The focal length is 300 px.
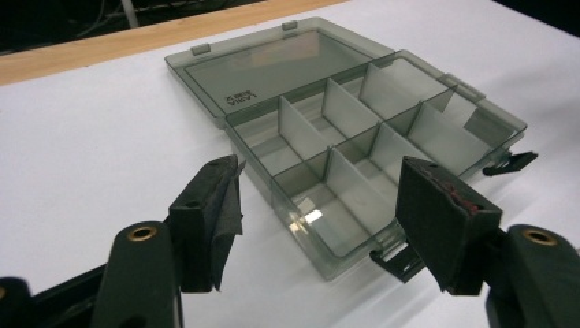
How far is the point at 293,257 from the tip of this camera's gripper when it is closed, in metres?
0.097

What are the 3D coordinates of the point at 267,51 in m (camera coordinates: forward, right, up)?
(0.343, -0.027, 0.131)

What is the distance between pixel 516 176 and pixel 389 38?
233 millimetres

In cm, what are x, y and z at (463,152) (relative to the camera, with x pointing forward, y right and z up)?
(22.8, 13.3, 0.9)

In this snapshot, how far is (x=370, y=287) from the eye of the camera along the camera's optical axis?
0.605 feet

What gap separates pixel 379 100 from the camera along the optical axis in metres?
0.279

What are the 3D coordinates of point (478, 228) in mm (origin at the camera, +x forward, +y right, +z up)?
(68, 44, -15)

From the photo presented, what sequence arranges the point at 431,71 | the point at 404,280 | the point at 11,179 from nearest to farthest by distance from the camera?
1. the point at 404,280
2. the point at 11,179
3. the point at 431,71

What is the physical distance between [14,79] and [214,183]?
1.188ft

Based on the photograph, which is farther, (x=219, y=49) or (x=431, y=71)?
(x=219, y=49)

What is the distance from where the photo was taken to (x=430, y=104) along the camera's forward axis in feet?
0.775

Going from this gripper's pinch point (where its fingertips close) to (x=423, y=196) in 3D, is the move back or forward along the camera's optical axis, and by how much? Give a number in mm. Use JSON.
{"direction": "back", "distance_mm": 29}

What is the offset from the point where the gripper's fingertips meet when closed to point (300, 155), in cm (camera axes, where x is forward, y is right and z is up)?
(13.1, -0.1, 1.5)

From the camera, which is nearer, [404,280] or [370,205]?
[404,280]

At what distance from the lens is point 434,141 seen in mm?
246

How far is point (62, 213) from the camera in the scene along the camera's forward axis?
20.1 cm

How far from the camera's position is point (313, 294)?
0.591ft

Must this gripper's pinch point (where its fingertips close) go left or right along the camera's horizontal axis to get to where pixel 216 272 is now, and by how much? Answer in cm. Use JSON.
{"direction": "left", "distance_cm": 2.9}

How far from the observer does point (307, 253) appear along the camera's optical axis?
0.190 metres

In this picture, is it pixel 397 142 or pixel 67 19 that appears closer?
pixel 397 142

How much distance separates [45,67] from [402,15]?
1.533 feet

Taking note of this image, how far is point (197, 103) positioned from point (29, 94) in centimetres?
15.5

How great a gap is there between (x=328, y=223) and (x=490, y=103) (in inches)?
6.91

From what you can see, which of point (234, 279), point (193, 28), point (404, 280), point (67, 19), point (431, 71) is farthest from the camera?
point (67, 19)

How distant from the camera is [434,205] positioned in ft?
0.263

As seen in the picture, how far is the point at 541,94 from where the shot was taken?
13.04 inches

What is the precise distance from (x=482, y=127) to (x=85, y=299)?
0.292 metres
